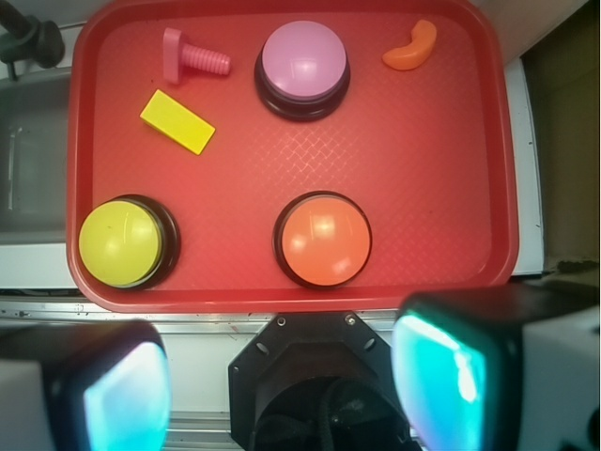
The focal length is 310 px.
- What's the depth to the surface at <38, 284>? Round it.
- ~29 centimeters.
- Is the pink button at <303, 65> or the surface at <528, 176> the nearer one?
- The pink button at <303, 65>.
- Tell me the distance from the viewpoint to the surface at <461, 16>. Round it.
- ~28 centimeters.
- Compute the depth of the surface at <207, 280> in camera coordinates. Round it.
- ~28 centimeters.
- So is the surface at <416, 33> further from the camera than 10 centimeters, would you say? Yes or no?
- Yes.
